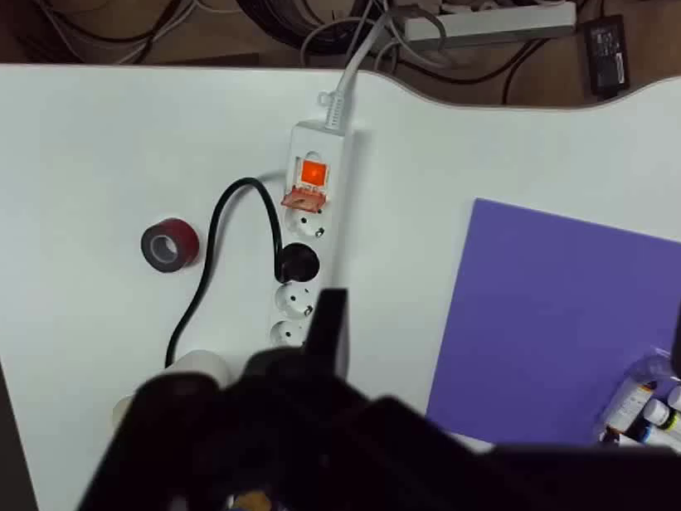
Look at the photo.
Distance of the surface at x=415, y=387 from the lens in cm? Tell me briefly.
About 63.6cm from the camera.
What is the distance between the camera and the surface at x=655, y=336 in cm? Tell me briefly.
Maybe 54.1cm.
Estimate the camera's range to the orange switch. Use cm. Tell me briefly. If something is missing from the image, reply "none".
54.6cm.
